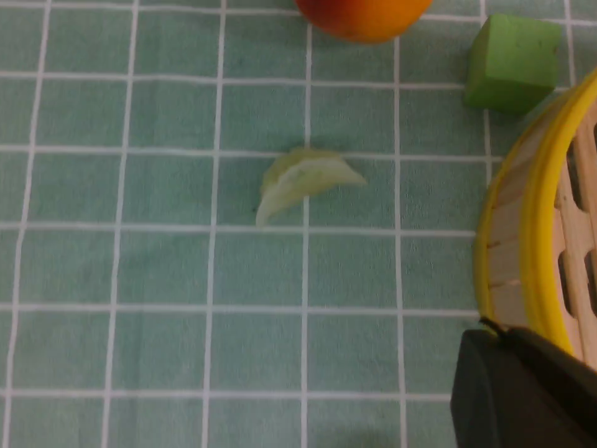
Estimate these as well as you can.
**Depth of the green block at pixel [512, 63] from the viewer? Measure in centimeters. Roughly is fine.**
28 cm

**Please tell me the depth of the spot at [247, 126] as seen from the camera. Measure in centimeters. Roughly is fine.**
30 cm

**how far is the spot at [257, 272] from the green block at pixel [512, 63] in real life
Measure in centimeters. Roughly is fine.**
16 cm

